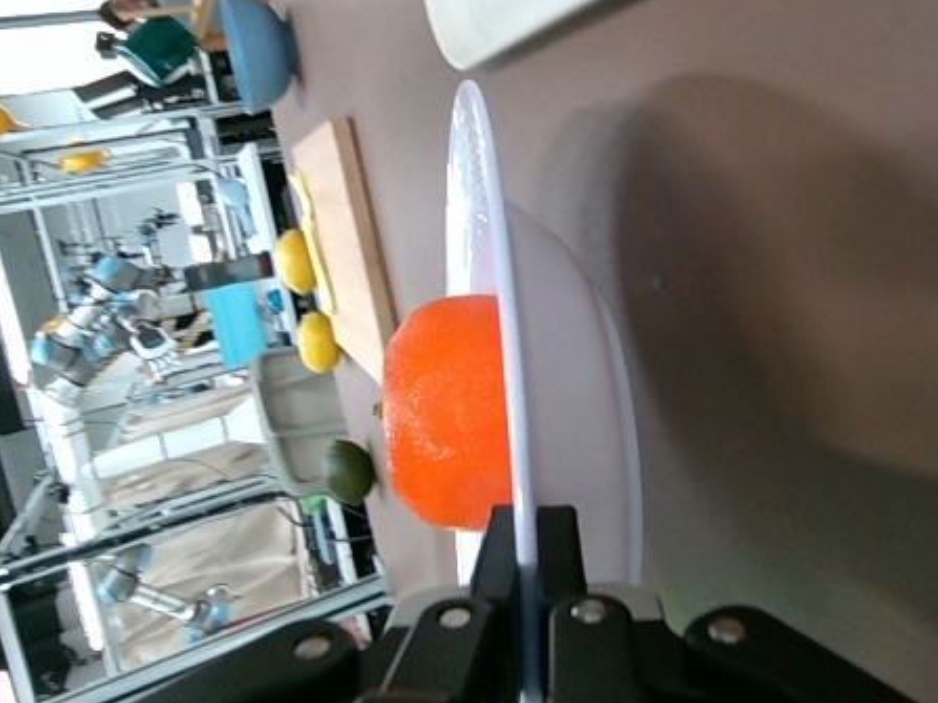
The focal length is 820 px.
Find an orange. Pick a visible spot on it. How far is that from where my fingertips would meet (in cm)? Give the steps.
Where the fingertips would meet: pixel (539, 546), depth ≈ 16.4 cm
Orange: pixel (445, 420), depth ≈ 20.1 cm
Ahead = object depth − fingertip depth = 20.1 − 16.4 = 3.7 cm
Right of the fingertips ≈ -2.5 cm
Down from the fingertips ≈ -1.8 cm
Straight-line distance = √(ahead² + right² + down²) = √(3.7² + (-2.5)² + (-1.8)²) = 4.8 cm
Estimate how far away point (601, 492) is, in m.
0.169
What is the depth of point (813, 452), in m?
0.208
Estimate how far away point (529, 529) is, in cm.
14.3
